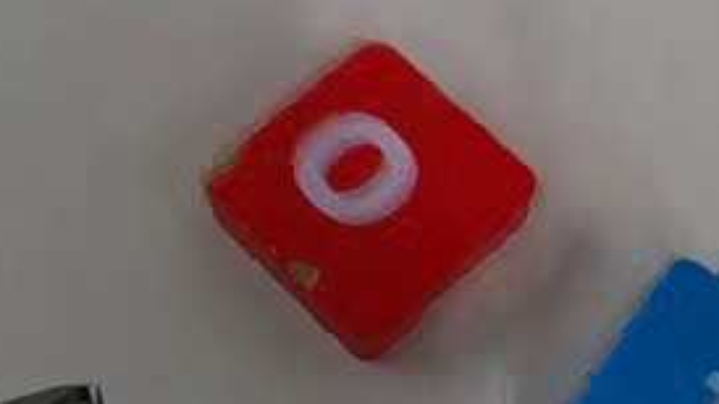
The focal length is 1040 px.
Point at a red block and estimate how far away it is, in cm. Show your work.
Position in the image: (366, 195)
Edge pixels: (281, 283), (457, 107)
Size in the image = sqrt((457 - 281)**2 + (283 - 107)**2) = 249 px
Real size ~ 3.6 cm
Distance from the camera = focal length * real size / size in the image = 1040 * 3.6 / 249 = 15.0 cm
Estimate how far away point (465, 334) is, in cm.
14.9
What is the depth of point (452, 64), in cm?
16.4
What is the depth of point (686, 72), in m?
0.166
